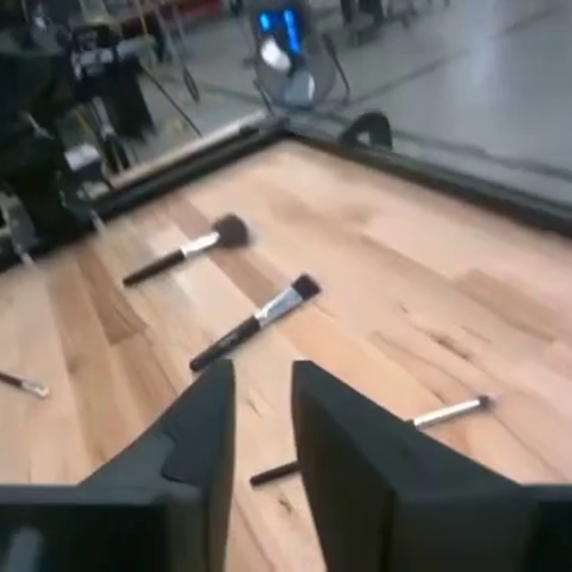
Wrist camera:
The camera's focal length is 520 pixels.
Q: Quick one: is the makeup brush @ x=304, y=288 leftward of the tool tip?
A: no
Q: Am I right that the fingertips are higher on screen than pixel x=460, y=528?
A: yes
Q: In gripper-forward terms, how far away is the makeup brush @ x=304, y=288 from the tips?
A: 32.5 cm
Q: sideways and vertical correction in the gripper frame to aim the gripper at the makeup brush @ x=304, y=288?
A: 6.8 cm to the right; 10.2 cm down
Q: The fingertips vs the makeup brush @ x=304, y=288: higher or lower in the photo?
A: lower
